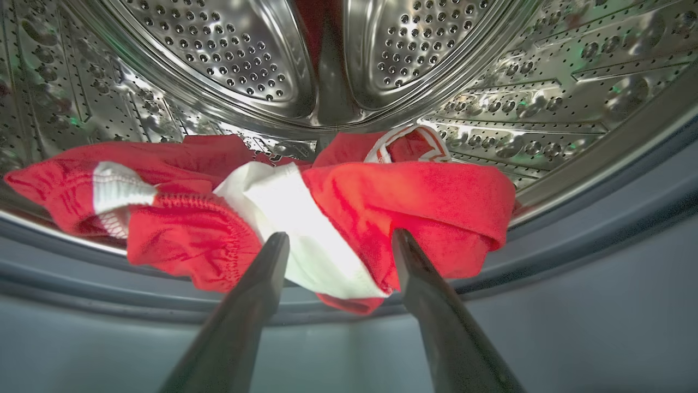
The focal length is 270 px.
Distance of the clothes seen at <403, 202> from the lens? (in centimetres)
10.0 cm
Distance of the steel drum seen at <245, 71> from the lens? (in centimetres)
36.3 cm
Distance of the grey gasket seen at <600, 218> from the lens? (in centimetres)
10.1 cm
